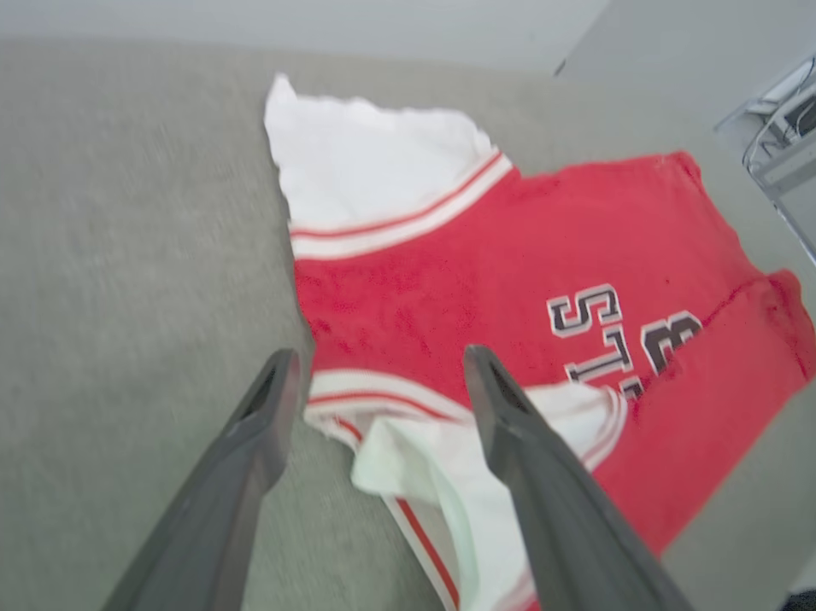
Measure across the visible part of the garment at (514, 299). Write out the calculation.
Actual span: about 32.6 cm
Endpoints: (368, 101), (682, 526)
Apparent span = sqrt((682 - 368)^2 + (526 - 101)^2) = 528 px
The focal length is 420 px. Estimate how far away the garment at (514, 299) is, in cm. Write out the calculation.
Depth = focal length * actual span / apparent span = 420 * 32.6 / 528 = 25.9 cm
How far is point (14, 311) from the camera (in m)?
0.168
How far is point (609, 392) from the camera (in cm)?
23.6
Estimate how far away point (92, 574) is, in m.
0.140
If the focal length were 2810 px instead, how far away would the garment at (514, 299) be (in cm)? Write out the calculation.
Depth = focal length * actual span / apparent span = 2810 * 32.6 / 528 = 173.5 cm
